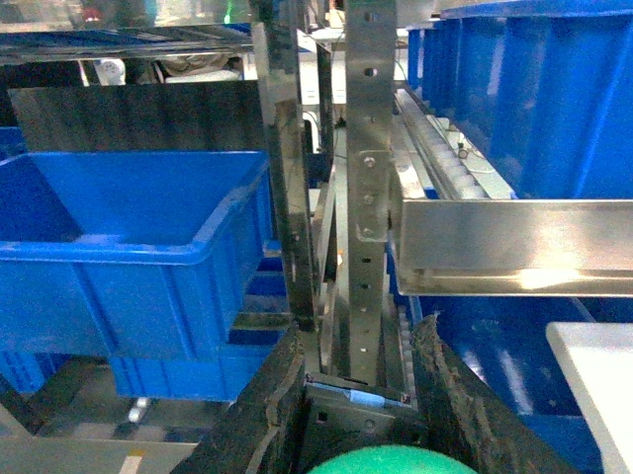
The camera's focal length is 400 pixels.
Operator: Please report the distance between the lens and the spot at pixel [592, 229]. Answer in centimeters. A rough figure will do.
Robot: 34 centimeters
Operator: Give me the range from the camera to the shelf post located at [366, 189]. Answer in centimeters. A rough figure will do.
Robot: 49 centimeters
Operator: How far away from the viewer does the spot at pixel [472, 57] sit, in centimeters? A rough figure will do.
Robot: 51 centimeters
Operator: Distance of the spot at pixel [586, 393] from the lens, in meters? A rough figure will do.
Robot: 0.38 meters
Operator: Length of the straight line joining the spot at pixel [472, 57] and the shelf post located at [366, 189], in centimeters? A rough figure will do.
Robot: 22 centimeters
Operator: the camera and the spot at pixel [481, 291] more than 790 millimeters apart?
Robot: no
